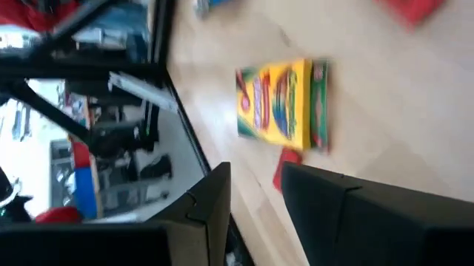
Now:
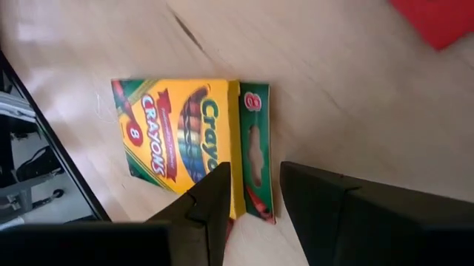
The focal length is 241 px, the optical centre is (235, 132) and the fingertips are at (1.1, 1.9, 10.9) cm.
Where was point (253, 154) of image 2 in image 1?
[317, 106]
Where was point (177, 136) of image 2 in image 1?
[272, 100]
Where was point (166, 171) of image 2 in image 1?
[262, 123]
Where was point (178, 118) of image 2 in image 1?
[273, 88]
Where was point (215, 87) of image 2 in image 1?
[296, 63]
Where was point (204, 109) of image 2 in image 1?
[289, 77]
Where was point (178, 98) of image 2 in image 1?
[275, 75]
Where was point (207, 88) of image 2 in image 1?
[291, 66]
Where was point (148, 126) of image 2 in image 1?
[254, 97]
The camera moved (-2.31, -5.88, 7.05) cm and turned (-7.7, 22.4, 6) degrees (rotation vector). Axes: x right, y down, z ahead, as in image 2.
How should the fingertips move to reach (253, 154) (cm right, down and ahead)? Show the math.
Same point in image 1: (317, 106)
Lens distortion: small
With the camera's turn undone = (317, 106) rotated by (7.7, -22.4, -6) degrees = (216, 71)
Parallax in y = 71 - 154 = -83 px
Pixels from centre = 71 - 132 = -61 px
Depth = (focal length × move down - pixels from centre × move ahead) / parallax = (241 × (-5.88) - (-61) × 7.05) / (-83) = (-1417.08 - (-430.05)) / (-83) = -987.03 / (-83) = 11.9 cm
Right of the camera = (x - centre x) × depth / focal length = (253 - 235) × 11.9 / 241 = 0.9 cm
Down from the camera = (y - centre y) × depth / focal length = (154 - 132) × 11.9 / 241 = 1.1 cm
From the fingertips = (right, down, depth) - fingertips = (0.9, 1.1, 11.9) - (1.1, 1.9, 10.9) = (-0.2, -0.8, 1.0) cm
Would the fingertips close on that exact spot? maybe
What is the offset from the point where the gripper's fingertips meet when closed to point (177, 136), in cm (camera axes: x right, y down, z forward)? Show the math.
Same point in image 1: (272, 100)
Lens distortion: small
With the camera's turn undone = (272, 100) rotated by (7.7, -22.4, -6) degrees = (171, 66)
Parallax in y = 66 - 136 = -70 px
Pixels from centre = 66 - 132 = -66 px
Depth = (focal length × move down - pixels from centre × move ahead) / parallax = (241 × (-5.88) - (-66) × 7.05) / (-70) = (-1417.08 - (-465.3)) / (-70) = -951.78 / (-70) = 13.6 cm
Right of the camera = (x - centre x) × depth / focal length = (177 - 235) × 13.6 / 241 = -3.3 cm
Down from the camera = (y - centre y) × depth / focal length = (136 - 132) × 13.6 / 241 = 0.2 cm
From the fingertips = (right, down, depth) - fingertips = (-3.3, 0.2, 13.6) - (1.1, 1.9, 10.9) = (-4.4, -1.7, 2.7) cm
Would the fingertips close on that exact spot? no
